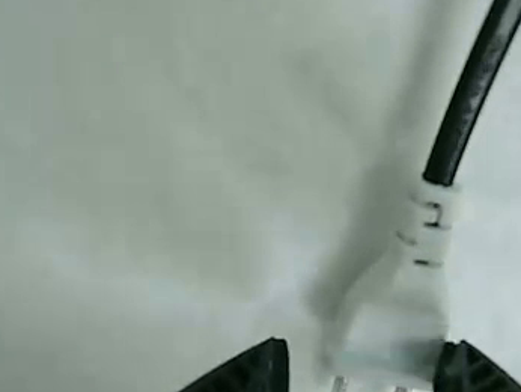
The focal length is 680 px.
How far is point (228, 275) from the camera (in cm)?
13.0
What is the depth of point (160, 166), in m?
0.120
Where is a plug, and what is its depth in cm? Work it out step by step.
Location: (389, 327)
Endpoints: (350, 291), (448, 321)
Apparent size = sqrt((448 - 350)**2 + (321 - 291)**2) = 102 px
True size ~ 1.9 cm
Depth = focal length * true size / apparent size = 680 * 1.9 / 102 = 12.7 cm
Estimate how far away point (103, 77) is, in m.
0.113
